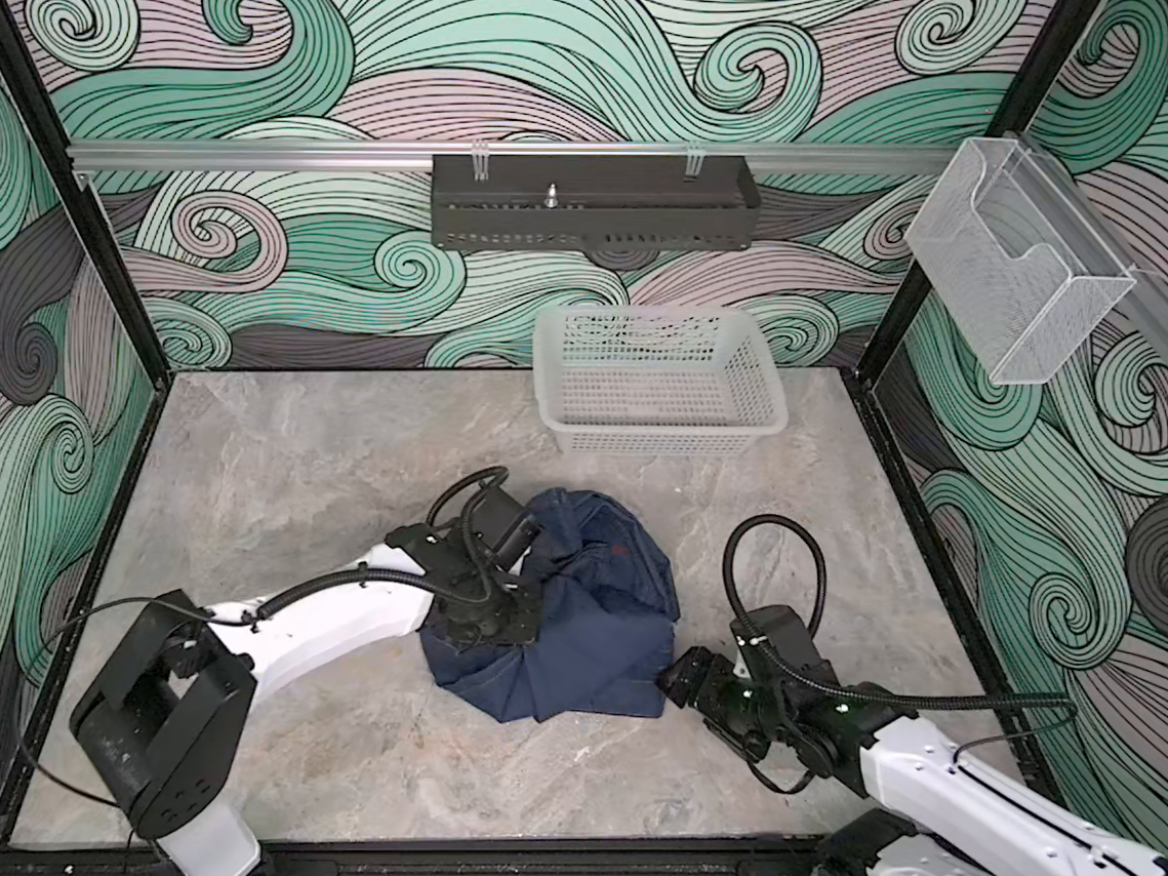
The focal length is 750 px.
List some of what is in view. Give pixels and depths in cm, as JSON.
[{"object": "white perforated plastic basket", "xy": [611, 379], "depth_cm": 123.9}]
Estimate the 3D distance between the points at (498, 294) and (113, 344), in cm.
60.3
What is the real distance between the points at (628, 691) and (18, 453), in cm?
78.8
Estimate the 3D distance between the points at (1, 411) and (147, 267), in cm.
34.3
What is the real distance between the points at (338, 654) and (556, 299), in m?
0.78
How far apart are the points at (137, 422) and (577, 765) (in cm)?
86.4
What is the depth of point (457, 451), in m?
1.14
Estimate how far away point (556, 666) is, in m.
0.85
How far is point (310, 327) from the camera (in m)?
1.23
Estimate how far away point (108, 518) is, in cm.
111.4
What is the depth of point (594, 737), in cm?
86.4
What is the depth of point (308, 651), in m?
0.53
